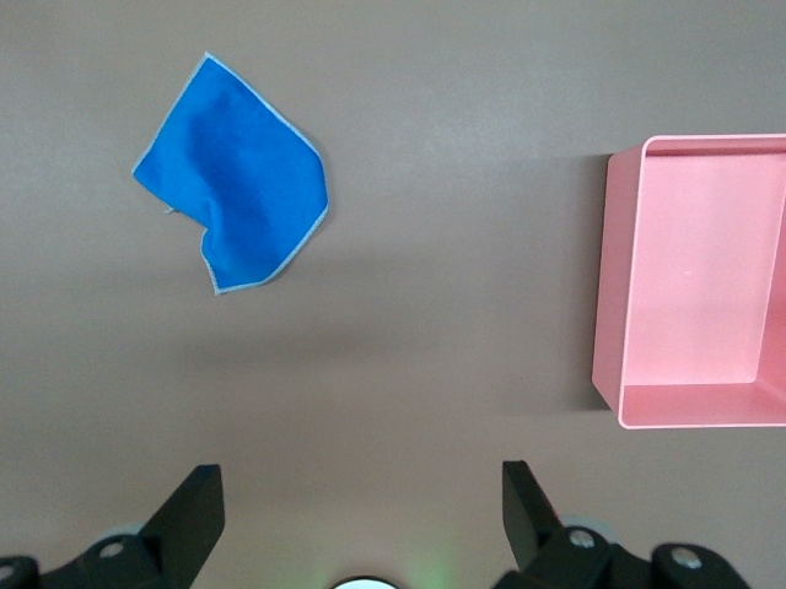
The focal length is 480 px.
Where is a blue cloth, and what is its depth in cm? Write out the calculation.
Location: (227, 162)
Edge pixels: (163, 124), (298, 250)
Span in the image = sqrt((298 - 163)**2 + (250 - 124)**2) = 185 px
True span ~ 21.5 cm
Distance = focal length * true span / span in the image = 480 * 21.5 / 185 = 55.8 cm
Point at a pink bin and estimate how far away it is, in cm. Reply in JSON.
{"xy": [692, 330], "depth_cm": 61.9}
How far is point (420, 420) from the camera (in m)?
0.650
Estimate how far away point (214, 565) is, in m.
0.703
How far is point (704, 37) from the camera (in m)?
0.544
